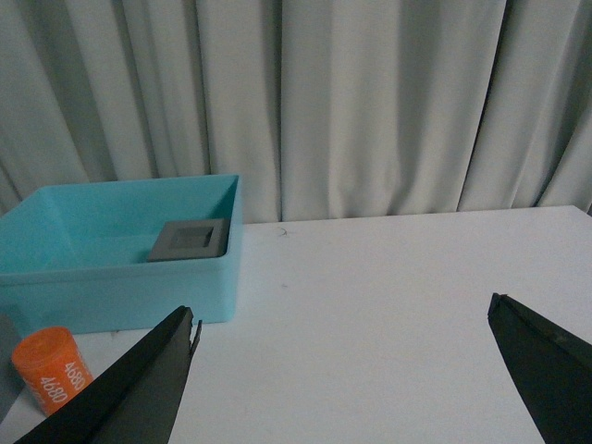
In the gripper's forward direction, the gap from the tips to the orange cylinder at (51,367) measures 0.139 metres.
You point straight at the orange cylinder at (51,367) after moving 0.224 metres left and 0.199 metres down.
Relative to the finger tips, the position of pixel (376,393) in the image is lower.
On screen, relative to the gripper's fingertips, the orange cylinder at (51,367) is lower.
